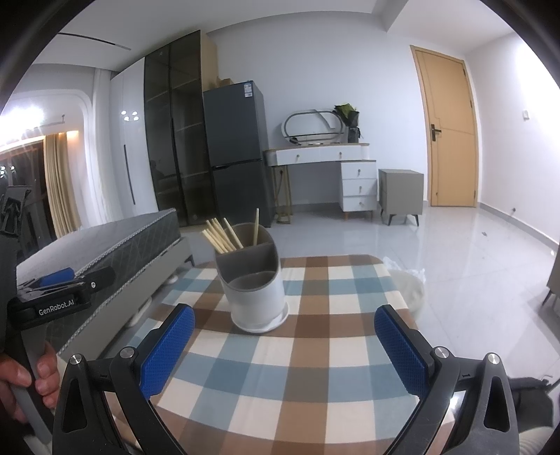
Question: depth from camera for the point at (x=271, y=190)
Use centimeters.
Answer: approximately 211.9 centimeters

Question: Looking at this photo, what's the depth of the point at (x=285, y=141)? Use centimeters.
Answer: approximately 215.4 centimeters

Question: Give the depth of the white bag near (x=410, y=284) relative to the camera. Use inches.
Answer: approximately 27.1 inches

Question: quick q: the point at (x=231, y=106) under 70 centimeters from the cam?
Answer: no

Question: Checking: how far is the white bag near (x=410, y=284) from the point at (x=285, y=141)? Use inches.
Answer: approximately 77.8 inches

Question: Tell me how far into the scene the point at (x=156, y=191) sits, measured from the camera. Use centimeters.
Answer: approximately 207.3 centimeters

